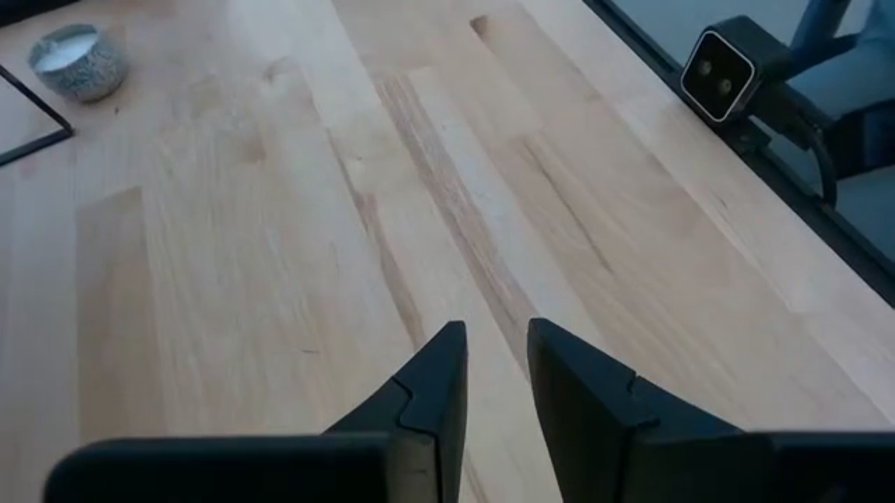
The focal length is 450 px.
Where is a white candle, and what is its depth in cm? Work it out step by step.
Location: (66, 49)
Edges: (39, 60), (94, 44)
Size in pixels = √((94 - 39)² + (60 - 44)²) = 57 px
True size ≈ 4.3 cm
Distance = focal length · true size / size in pixels = 450 · 4.3 / 57 = 33.9 cm
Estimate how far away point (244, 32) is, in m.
0.401
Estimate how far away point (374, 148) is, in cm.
32.0
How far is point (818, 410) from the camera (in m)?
0.212
